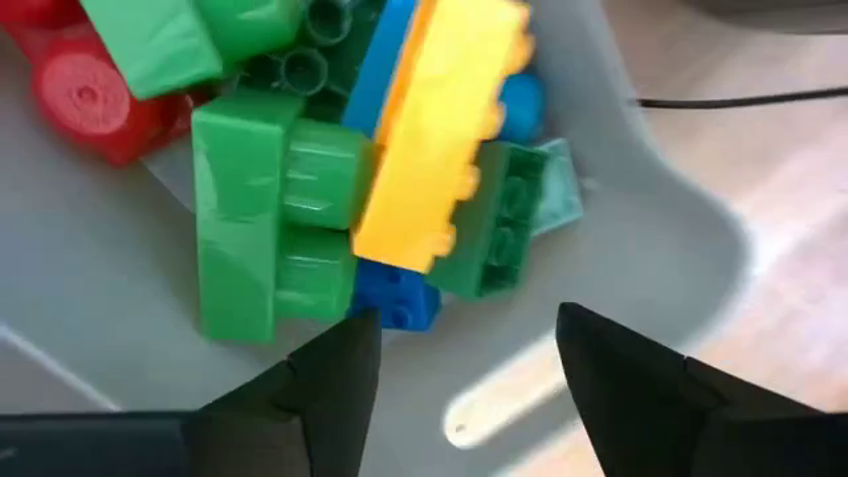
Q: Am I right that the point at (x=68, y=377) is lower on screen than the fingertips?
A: Yes.
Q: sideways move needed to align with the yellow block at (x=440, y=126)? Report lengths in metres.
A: My estimate is 0.007m to the left.
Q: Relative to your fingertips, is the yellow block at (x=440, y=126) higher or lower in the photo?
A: In the photo, the yellow block at (x=440, y=126) appears higher than the fingertips.
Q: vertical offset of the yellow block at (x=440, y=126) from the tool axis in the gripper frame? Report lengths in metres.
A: 0.047m up in the wrist view.
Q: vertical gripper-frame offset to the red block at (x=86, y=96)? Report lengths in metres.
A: You need 0.054m up.
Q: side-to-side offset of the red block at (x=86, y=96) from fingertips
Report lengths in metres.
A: Probably 0.090m to the left.
